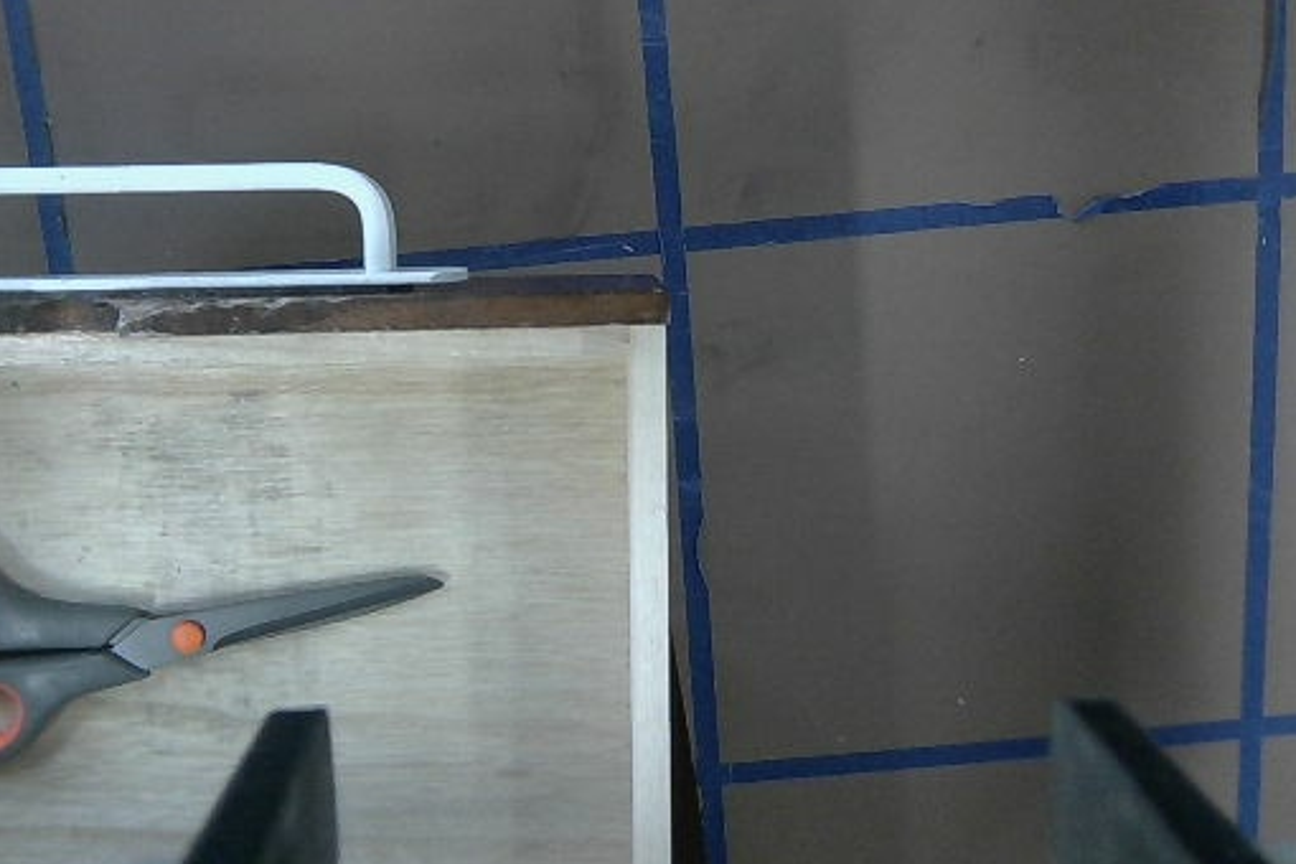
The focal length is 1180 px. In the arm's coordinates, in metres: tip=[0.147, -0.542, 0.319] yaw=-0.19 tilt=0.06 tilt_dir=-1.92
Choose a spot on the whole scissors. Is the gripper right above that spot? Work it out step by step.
Whole scissors: pixel (80, 639)
Where the gripper would land: (645, 419)
Offset right in the image ≈ -0.172 m
Offset up in the image ≈ -0.073 m
Image right, in the arm's axes = (cos(yaw), sin(yaw)) = (cos(-0.19), sin(-0.19)) = (0.982, -0.189)
Image up, in the arm's axes = (-sin(yaw), cos(yaw)) = (0.189, 0.982)
Move = offset right * image right + offset up * image up = -0.172 * (0.982, -0.189) + (-0.073) * (0.189, 0.982) = (-0.183, -0.039) m
Target = tip + move = (0.147, -0.542) + (-0.183, -0.039) = (-0.036, -0.581) m
Distance to move = sqrt((-0.183)^2 + (-0.039)^2) = 0.187 m
Lined up (within 0.02 m)? 0.187 >= 0.02, so no
